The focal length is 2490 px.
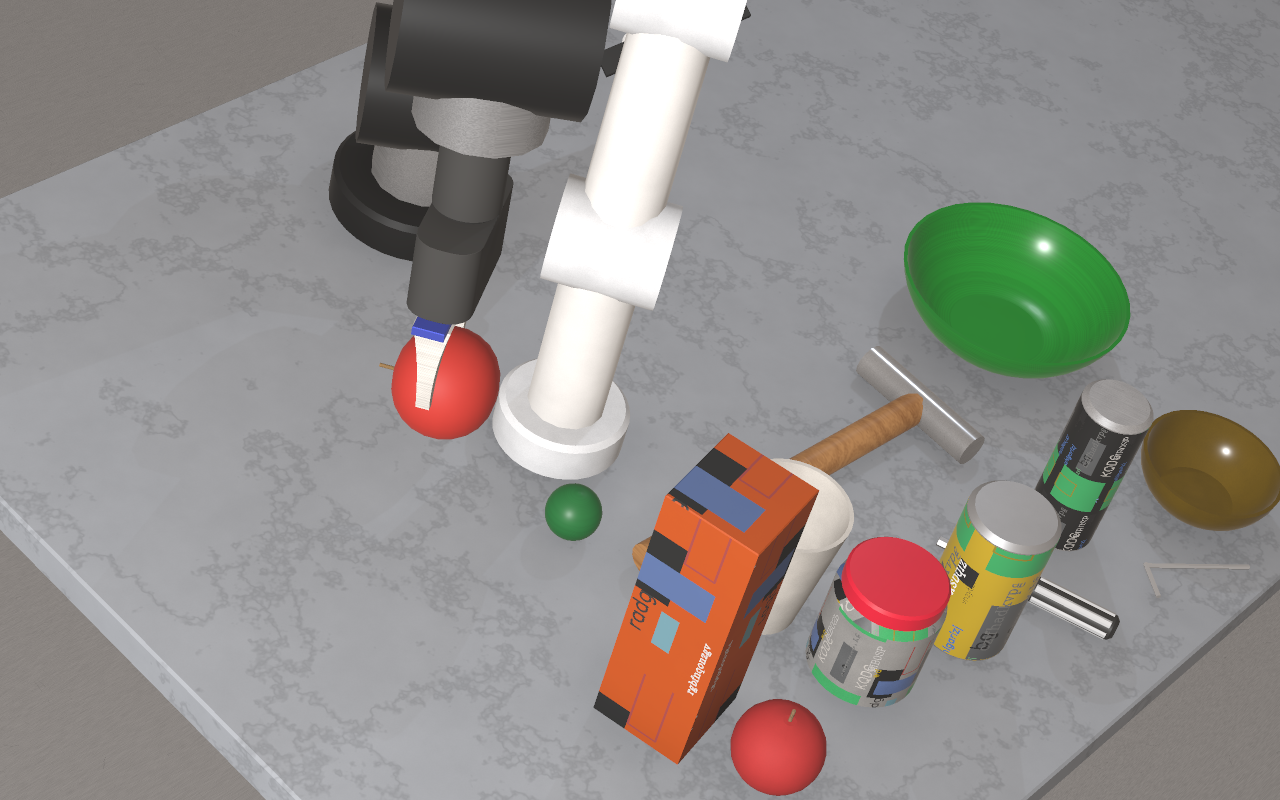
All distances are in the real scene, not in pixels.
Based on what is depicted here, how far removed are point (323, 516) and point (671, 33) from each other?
408 mm

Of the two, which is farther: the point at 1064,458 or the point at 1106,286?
the point at 1106,286

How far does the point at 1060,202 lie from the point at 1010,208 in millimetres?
129

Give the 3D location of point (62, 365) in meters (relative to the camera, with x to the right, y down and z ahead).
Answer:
(-0.402, -0.024, 1.737)

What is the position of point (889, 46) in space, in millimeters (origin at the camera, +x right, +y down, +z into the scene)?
(223, -316, 2230)

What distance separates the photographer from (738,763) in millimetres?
1590

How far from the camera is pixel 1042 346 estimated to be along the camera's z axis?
197.9 cm

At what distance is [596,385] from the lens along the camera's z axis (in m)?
1.729

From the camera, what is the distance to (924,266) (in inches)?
78.09

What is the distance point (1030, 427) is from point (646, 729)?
0.467 m

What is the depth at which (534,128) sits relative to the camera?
1422 mm

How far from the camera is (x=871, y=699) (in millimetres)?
1668

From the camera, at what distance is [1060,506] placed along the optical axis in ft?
5.891

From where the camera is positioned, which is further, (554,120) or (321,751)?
(554,120)

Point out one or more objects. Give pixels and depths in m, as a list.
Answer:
- hex key [1186,566]: 1.842 m
- box [703,596]: 1.512 m

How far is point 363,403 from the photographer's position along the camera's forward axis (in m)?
1.776

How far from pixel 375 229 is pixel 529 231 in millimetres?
134

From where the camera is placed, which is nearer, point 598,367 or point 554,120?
point 598,367
